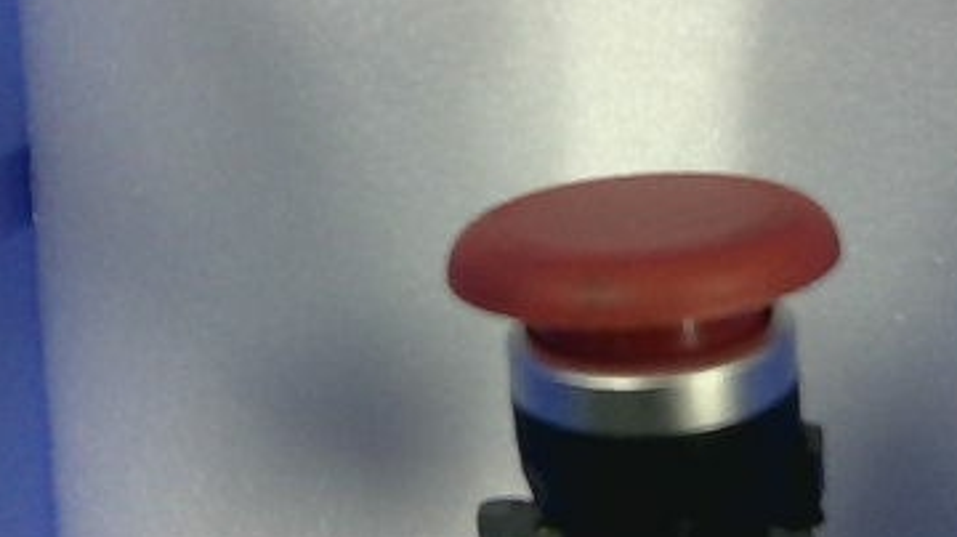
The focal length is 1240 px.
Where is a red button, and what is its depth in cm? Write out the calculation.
Location: (663, 267)
Edge pixels: (450, 284), (835, 258)
Apparent size = √((835 − 450)² + (284 − 258)²) = 386 px
Physical size ≈ 4.1 cm
Distance = focal length × physical size / apparent size = 1240 × 4.1 / 386 = 13.2 cm
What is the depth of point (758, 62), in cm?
17.5
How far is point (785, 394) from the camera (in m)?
0.129
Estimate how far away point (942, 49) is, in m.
0.175
